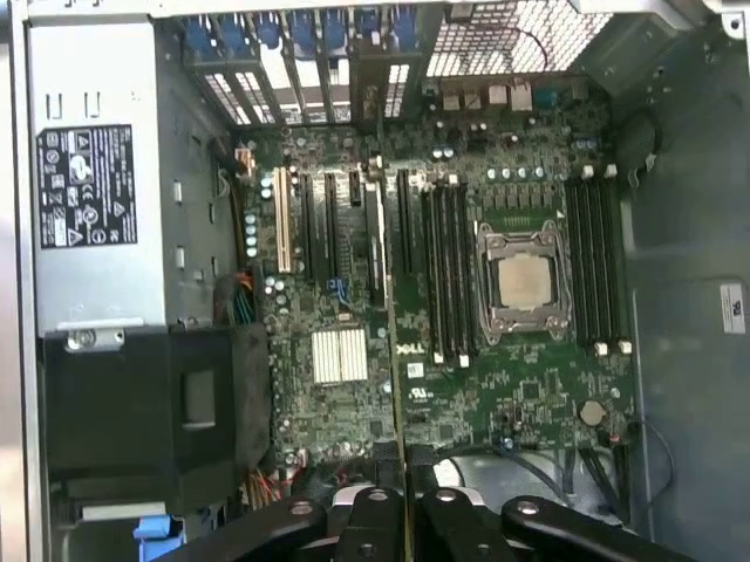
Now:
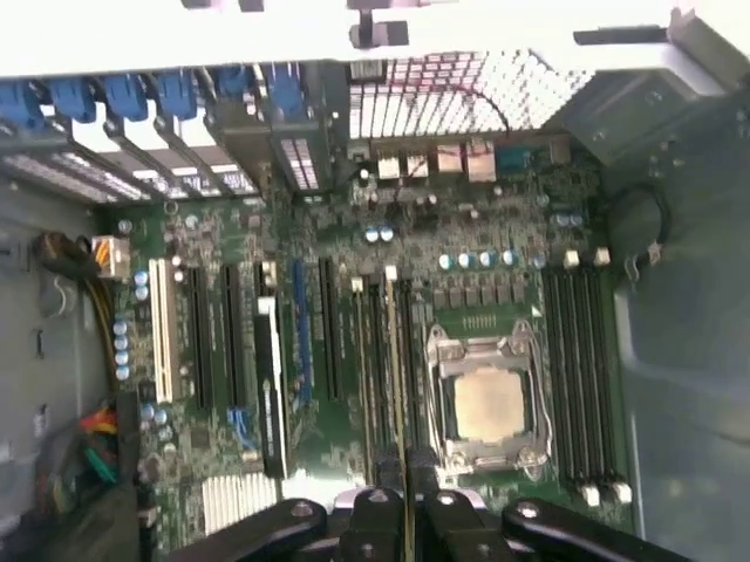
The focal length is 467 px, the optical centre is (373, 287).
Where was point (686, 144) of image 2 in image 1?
[671, 74]
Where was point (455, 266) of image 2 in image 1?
[499, 178]
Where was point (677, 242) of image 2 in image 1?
[667, 153]
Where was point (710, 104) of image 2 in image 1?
[685, 38]
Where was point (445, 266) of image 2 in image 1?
[492, 177]
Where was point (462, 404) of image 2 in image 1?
[504, 280]
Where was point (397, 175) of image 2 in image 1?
[457, 107]
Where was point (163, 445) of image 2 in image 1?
[279, 308]
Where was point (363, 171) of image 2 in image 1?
[432, 105]
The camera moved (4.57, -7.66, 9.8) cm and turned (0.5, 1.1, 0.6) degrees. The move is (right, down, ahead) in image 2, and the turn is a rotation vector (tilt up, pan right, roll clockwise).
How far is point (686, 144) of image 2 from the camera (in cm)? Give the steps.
Same point in image 1: (671, 74)
Lens distortion: small
Without the rotation = (671, 74) rotated by (-0.5, -1.1, -0.6) degrees = (655, 78)
Shift in y = 78 - 144 = -66 px
Pixels from centre = 78 - 287 = -209 px
Depth = (focal length · move down - pixels from centre · move ahead) / shift = (467 · (-7.66) - (-209) · 9.8) / (-66) = (-3577.22 - (-2048.2)) / (-66) = -1529.02 / (-66) = 23.2 cm
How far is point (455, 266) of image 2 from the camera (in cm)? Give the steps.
Same point in image 1: (499, 178)
Lens distortion: small
Without the rotation = (499, 178) rotated by (-0.5, -1.1, -0.6) degrees = (488, 182)
Shift in y = 182 - 266 = -84 px
Pixels from centre = 182 - 287 = -105 px
Depth = (focal length · move down - pixels from centre · move ahead) / shift = (467 · (-7.66) - (-105) · 9.8) / (-84) = (-3577.22 - (-1029)) / (-84) = -2548.22 / (-84) = 30.3 cm
